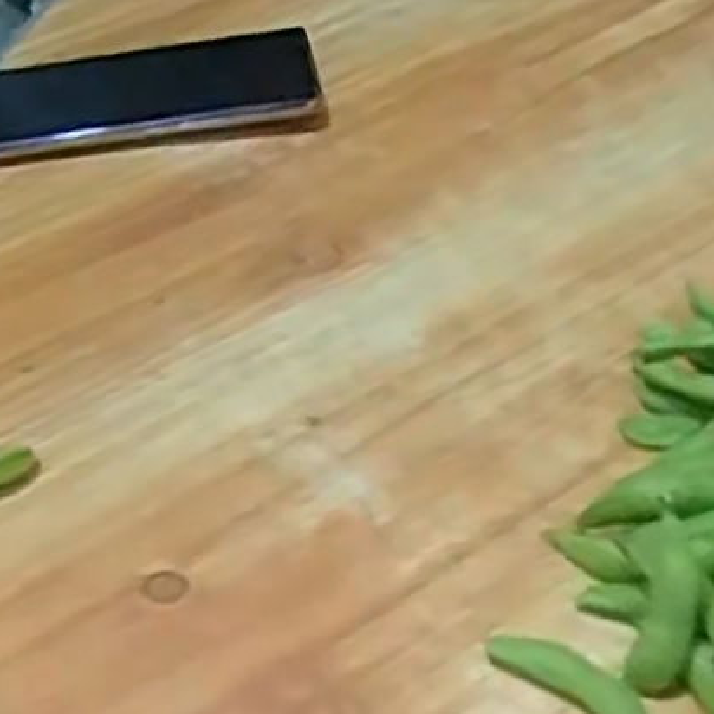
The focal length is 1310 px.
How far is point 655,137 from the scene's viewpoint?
0.558 metres

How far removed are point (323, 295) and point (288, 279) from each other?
1.6cm

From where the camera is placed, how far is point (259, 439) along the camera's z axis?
43.7 cm

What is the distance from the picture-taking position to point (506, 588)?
0.390m

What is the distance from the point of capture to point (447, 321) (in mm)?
475

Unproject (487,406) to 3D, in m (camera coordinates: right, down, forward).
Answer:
(0.043, 0.016, 0.446)

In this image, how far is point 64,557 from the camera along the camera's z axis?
1.311 feet

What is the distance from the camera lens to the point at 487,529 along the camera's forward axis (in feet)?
1.329

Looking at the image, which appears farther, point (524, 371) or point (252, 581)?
point (524, 371)

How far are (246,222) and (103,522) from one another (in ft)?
0.525

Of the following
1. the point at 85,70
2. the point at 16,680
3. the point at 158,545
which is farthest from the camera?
the point at 85,70

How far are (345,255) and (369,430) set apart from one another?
0.090m

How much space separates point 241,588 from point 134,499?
51mm

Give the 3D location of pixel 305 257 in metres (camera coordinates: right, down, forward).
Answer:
(-0.020, -0.038, 0.504)

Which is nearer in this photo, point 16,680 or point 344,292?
point 16,680

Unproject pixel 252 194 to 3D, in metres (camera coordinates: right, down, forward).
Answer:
(-0.043, -0.067, 0.539)

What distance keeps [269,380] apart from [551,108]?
20.7cm

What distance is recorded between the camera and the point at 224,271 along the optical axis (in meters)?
0.503

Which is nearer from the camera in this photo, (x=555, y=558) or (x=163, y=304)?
(x=555, y=558)

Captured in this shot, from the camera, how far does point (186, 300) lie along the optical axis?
19.36 inches

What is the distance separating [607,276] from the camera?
19.53 inches

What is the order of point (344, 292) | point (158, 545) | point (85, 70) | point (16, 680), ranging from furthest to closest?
point (85, 70), point (344, 292), point (158, 545), point (16, 680)

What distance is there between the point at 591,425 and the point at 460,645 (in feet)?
0.321
